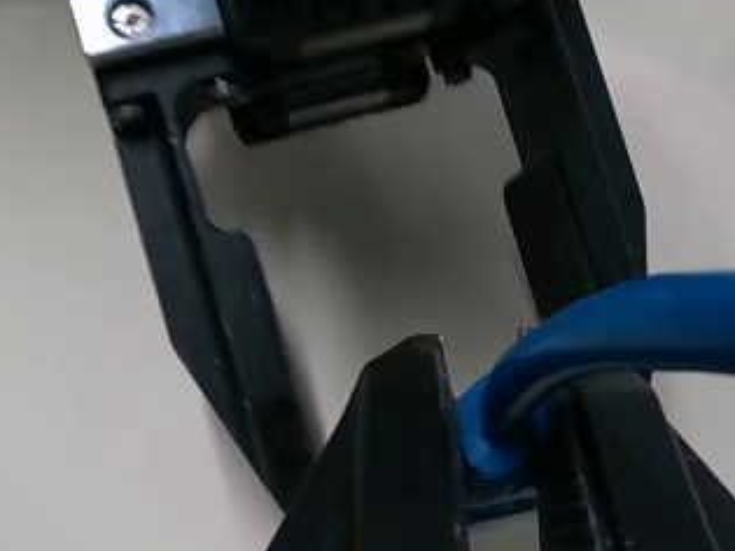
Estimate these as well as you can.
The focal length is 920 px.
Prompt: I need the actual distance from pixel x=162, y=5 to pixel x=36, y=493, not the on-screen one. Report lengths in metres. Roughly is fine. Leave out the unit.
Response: 0.08

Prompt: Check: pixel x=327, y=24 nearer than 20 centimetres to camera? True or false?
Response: True.

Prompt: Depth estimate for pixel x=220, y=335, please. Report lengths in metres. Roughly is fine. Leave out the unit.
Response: 0.12

